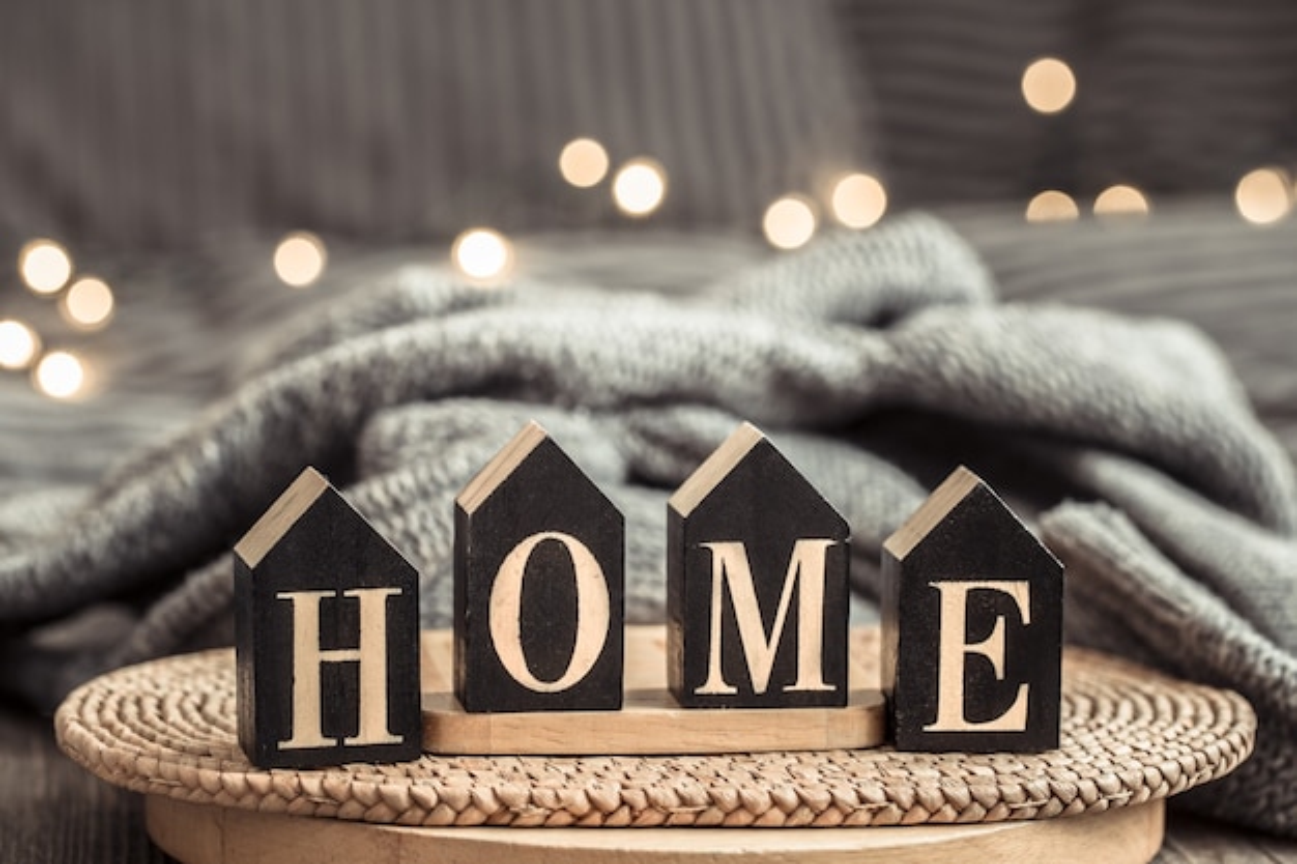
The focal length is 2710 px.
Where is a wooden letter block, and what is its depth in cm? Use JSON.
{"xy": [324, 637], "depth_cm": 83.0}
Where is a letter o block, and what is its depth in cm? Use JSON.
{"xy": [537, 585], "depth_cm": 85.2}
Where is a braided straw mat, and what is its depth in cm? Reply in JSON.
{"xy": [728, 788], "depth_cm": 82.0}
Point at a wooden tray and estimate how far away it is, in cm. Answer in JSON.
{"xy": [645, 713], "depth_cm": 85.9}
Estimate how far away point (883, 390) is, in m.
1.112
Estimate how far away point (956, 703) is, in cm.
86.4
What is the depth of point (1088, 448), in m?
1.105
